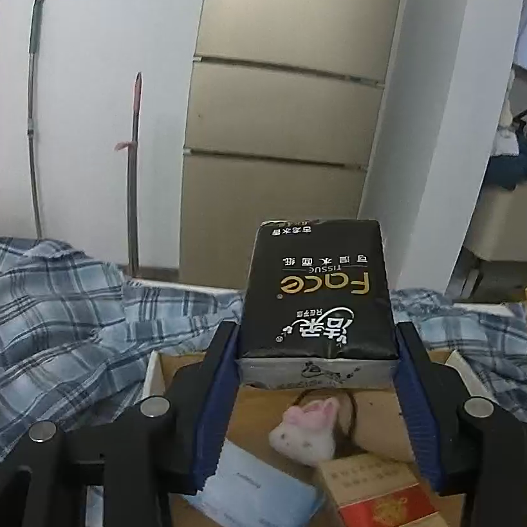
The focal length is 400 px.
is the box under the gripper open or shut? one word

Open

Which of the two, the object at pixel x=304, y=53 or the white plush bunny at pixel x=307, y=429, is further from the camera?

The object at pixel x=304, y=53

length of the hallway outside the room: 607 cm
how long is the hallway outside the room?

The hallway outside the room is 607 cm long.

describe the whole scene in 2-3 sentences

A two-jaw gripper holds a black tissue pack above an open box containing a small white plush with pink ears, a light blue packet and a red and tan carton. Blue plaid fabric lies around the box. Behind it are a white wall, a beige panelled unit and a couple of thin poles standing upright.

Is the light blue packet at pixel x=253, y=500 nearer the camera than the black tissue pack at pixel x=317, y=304, or is it the reverse?

The black tissue pack

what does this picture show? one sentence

A gripper is holding a black Face tissue pack over an open box of small items, with plaid fabric around it.

